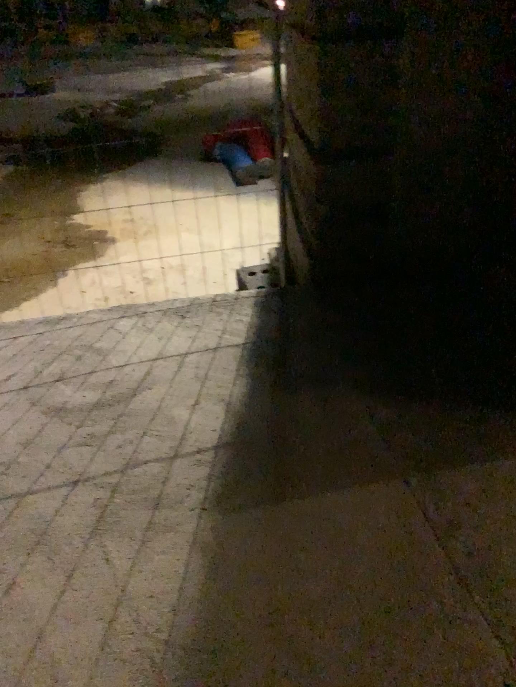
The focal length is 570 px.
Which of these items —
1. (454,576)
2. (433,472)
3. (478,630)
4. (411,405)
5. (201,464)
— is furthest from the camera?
(411,405)

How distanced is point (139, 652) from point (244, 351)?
4.26 ft

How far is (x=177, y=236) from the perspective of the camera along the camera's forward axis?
14.4 feet

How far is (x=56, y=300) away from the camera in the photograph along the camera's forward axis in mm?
3646

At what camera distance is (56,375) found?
240 cm

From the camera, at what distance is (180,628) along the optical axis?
1.40 metres

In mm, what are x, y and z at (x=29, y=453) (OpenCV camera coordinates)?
(-795, 411, 1997)

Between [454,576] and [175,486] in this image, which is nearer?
[454,576]

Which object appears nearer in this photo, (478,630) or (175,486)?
(478,630)

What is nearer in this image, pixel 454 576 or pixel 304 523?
pixel 454 576

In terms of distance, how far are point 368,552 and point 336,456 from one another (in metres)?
0.38

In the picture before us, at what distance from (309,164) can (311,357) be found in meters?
1.12

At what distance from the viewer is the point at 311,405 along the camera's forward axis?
208 cm

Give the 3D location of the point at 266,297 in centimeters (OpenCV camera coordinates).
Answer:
(5, -19, 283)

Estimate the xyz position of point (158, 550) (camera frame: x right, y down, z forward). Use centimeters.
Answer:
(-28, 60, 160)

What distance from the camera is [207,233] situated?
174 inches

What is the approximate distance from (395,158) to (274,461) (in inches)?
64.7

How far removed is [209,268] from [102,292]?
73 cm

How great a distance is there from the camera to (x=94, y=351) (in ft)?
8.31

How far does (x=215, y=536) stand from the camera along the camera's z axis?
63.9 inches

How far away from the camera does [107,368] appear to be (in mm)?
2414

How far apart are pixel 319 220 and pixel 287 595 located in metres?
1.99

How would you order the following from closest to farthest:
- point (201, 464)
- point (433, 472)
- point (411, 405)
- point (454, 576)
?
point (454, 576)
point (433, 472)
point (201, 464)
point (411, 405)
